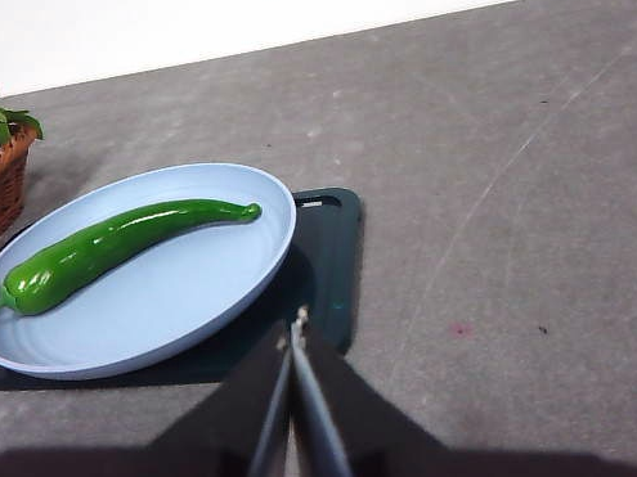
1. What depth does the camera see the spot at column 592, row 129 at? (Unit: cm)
approximately 40.9 cm
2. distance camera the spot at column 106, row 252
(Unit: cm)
approximately 36.1 cm
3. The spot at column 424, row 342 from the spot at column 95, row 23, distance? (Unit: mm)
approximately 663 mm
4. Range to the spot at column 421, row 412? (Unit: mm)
approximately 251 mm
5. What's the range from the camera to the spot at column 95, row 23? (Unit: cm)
approximately 74.3 cm
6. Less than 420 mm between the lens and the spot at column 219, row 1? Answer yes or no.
no
